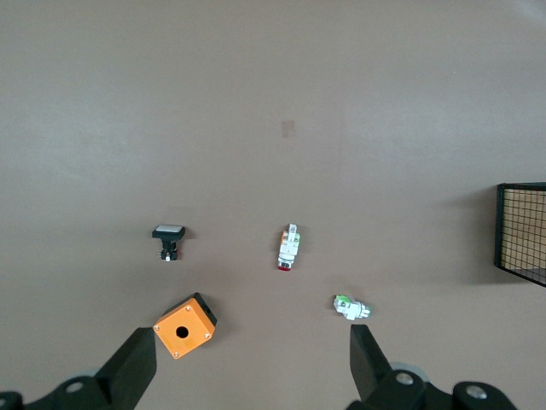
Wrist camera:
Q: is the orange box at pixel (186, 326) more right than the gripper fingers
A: No.
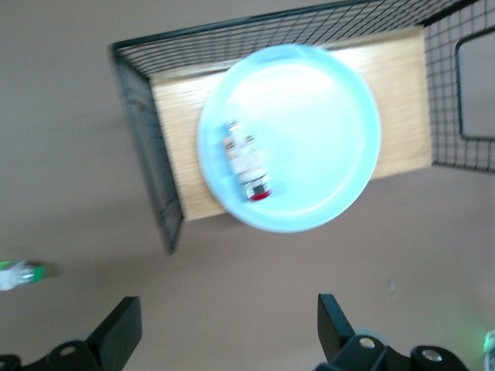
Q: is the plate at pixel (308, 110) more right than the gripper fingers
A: Yes.
